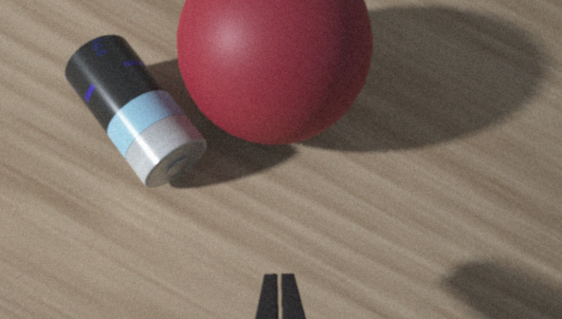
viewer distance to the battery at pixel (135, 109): 0.162 metres
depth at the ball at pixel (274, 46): 0.140 metres
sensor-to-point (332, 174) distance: 0.195 metres
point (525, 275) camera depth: 0.193 metres
